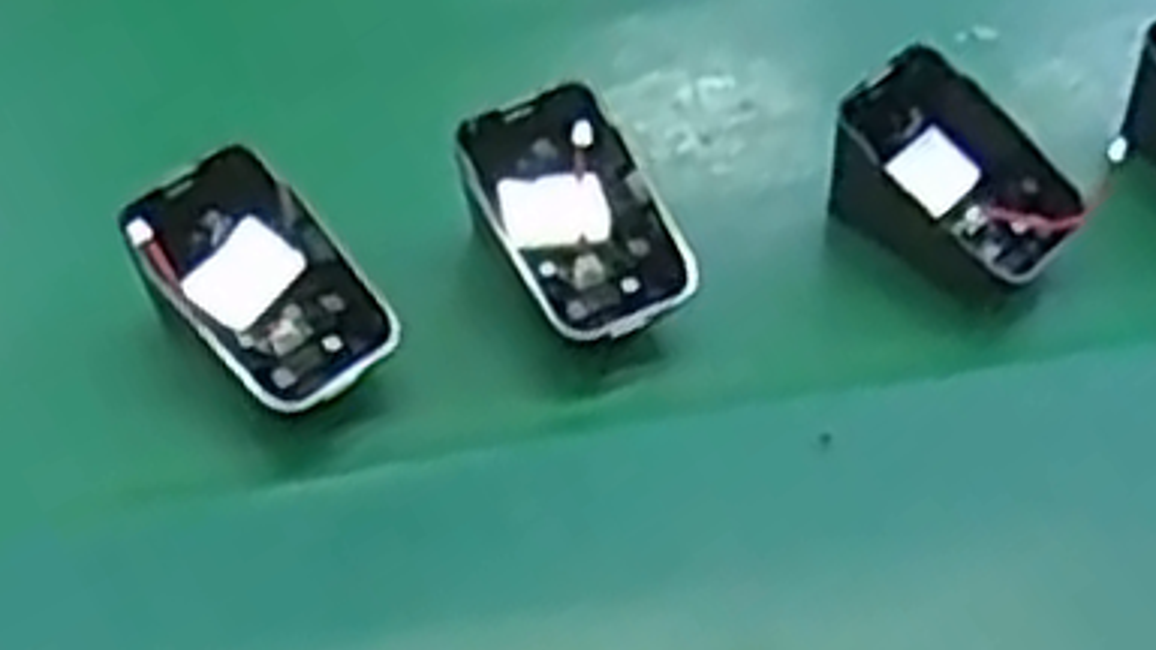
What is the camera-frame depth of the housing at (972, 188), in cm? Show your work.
Edges: (845, 96), (1045, 268)
Actual size across the line of sight: about 7.2 cm
Size in pixels = sqrt((1045 - 845)^2 + (268 - 96)^2) = 264 px
Focal length: about 1910 px
Depth = focal length * actual size / size in pixels = 1910 * 7.2 / 264 = 52.1 cm
